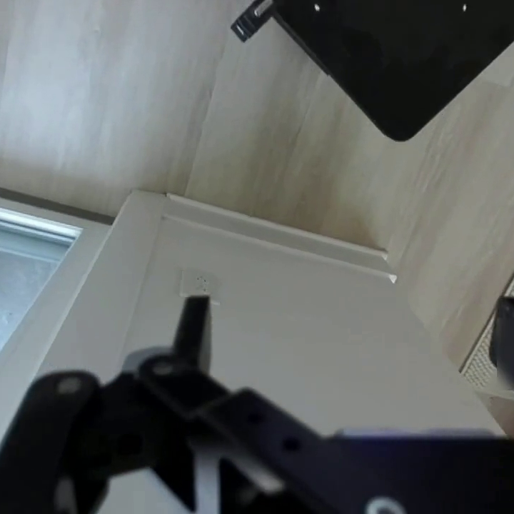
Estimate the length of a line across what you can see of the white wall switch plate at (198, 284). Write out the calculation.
True size: about 6.9 cm
Opposite edges: (181, 281), (219, 290)
Size in pixels = sqrt((219 - 181)^2 + (290 - 281)^2) = 39 px
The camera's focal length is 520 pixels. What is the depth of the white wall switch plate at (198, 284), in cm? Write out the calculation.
Distance from the camera = focal length * true size / size in pixels = 520 * 6.9 / 39 = 92.0 cm
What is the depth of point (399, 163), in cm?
135.2
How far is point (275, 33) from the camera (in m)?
1.208
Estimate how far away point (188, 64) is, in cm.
121.7
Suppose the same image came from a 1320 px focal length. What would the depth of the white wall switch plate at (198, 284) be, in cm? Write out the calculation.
Distance from the camera = focal length * true size / size in pixels = 1320 * 6.9 / 39 = 233.5 cm
